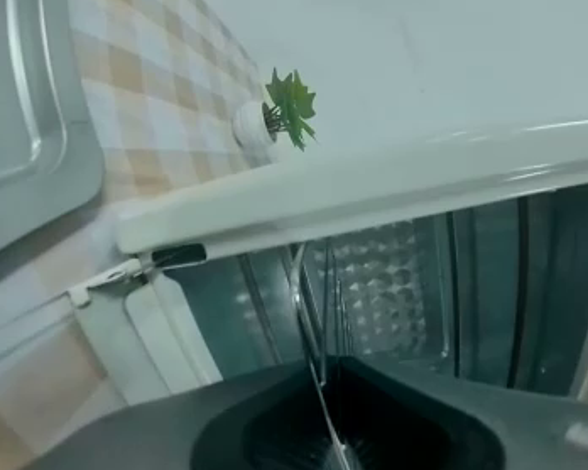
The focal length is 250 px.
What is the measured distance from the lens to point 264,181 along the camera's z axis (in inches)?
3.11

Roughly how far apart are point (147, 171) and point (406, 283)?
0.325 metres

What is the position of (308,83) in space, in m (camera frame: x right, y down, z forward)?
(0.021, -0.289, 0.443)

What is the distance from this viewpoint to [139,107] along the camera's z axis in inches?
5.77

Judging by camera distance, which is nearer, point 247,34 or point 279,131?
point 279,131

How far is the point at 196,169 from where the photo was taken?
20.8 cm

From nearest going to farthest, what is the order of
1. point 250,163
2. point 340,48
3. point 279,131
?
point 279,131 < point 250,163 < point 340,48

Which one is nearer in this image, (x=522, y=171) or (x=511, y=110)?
(x=522, y=171)

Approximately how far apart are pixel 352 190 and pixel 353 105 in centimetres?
43.9

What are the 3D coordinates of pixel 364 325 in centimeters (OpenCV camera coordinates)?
(10.3, 13.7, 36.0)

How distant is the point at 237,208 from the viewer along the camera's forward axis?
0.083 metres

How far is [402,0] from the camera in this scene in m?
0.364

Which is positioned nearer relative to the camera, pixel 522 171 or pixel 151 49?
pixel 522 171

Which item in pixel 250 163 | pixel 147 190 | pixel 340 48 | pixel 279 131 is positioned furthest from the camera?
pixel 340 48

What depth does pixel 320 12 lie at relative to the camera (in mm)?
404

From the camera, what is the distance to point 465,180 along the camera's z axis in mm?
66

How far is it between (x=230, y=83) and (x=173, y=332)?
31.8 cm

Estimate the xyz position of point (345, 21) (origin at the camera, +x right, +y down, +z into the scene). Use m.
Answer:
(0.087, -0.417, 0.399)

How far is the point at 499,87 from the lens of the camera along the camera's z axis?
0.362m

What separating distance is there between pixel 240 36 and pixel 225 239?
0.543m

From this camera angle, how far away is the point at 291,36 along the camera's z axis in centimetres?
42.6

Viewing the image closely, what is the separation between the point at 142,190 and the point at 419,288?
340 mm

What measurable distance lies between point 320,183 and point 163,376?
10.2cm
